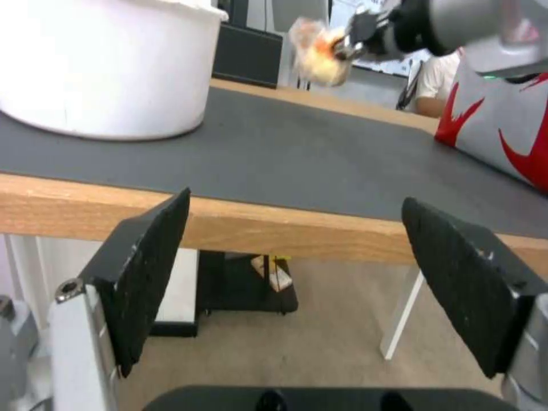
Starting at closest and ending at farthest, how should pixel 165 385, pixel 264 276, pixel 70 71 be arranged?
pixel 70 71 < pixel 165 385 < pixel 264 276

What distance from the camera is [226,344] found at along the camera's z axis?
109.7 centimetres

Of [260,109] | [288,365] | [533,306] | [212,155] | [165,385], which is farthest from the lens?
[288,365]

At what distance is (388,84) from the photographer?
312.2 centimetres

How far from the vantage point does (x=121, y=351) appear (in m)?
0.080

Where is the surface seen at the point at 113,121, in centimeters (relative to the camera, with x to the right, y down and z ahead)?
(-13.0, -5.3, 22.6)

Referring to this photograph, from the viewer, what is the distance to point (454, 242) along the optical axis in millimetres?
93

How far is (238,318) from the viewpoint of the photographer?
1206mm

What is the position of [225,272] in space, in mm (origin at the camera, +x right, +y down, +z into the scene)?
(-225, 230, 1328)

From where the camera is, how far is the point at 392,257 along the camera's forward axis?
22.5 centimetres

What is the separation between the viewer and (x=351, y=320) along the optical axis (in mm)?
1321

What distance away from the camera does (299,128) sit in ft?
1.344

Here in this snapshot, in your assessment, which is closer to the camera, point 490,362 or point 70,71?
point 490,362

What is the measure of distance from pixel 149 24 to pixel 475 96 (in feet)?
1.653

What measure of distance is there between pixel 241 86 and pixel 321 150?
345 millimetres

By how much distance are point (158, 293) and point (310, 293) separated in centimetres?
136.9

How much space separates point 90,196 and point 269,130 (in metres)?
0.231

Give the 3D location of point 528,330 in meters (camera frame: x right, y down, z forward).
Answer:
(0.065, 0.023, 0.070)

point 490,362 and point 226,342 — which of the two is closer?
point 490,362

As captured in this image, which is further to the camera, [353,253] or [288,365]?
[288,365]

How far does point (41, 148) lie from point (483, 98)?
0.578m

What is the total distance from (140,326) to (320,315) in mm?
1295

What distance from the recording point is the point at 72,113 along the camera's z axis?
214mm
